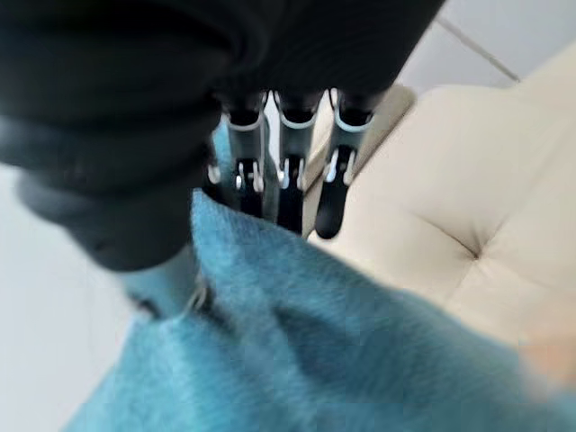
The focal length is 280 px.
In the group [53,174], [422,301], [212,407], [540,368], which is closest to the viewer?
[53,174]

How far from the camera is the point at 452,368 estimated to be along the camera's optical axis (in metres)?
0.09

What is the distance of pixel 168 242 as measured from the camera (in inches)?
2.80

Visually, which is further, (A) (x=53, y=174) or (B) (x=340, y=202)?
(B) (x=340, y=202)

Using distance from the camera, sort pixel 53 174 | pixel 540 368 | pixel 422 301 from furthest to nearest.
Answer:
1. pixel 540 368
2. pixel 422 301
3. pixel 53 174

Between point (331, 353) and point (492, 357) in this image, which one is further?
point (492, 357)

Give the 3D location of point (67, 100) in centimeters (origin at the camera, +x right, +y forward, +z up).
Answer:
(-3.1, 4.3, 2.0)

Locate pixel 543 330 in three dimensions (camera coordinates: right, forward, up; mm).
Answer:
(232, 243, -87)

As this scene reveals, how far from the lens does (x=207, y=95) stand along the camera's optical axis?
0.06 meters

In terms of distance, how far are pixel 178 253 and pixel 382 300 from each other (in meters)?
0.07

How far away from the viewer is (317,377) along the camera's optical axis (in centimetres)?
8.0

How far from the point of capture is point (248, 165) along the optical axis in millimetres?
140

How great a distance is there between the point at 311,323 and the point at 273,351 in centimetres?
1.5

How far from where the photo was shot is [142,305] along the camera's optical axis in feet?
0.27

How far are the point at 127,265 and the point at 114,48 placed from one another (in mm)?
49

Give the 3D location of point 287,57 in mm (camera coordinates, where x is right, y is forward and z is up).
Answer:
(3, 62, 38)

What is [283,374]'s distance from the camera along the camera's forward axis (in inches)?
3.11

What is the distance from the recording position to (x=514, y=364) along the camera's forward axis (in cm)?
14.3

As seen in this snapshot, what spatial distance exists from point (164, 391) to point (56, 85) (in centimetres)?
7.6

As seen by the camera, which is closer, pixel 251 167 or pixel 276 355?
pixel 276 355

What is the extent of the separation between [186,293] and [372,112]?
0.10 m

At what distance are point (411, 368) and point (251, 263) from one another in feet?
0.19

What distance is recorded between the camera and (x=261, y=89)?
73 millimetres
